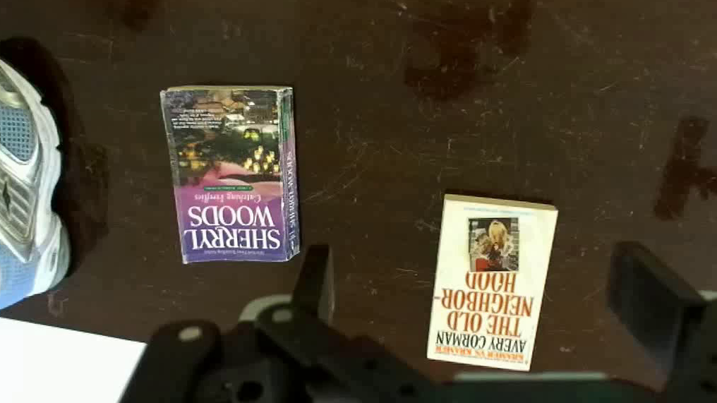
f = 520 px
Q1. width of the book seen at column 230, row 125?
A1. 0.115m

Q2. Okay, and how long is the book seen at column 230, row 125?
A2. 0.172m

